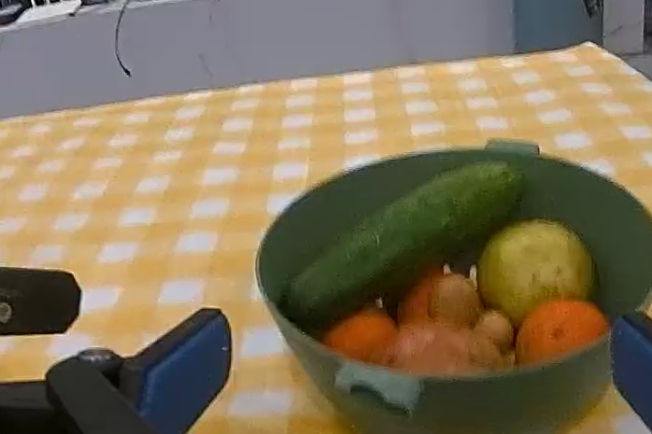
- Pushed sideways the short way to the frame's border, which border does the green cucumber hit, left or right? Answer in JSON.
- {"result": "right"}
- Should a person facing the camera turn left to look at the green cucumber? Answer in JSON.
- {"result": "yes"}
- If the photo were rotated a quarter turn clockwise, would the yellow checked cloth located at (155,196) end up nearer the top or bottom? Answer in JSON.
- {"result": "top"}
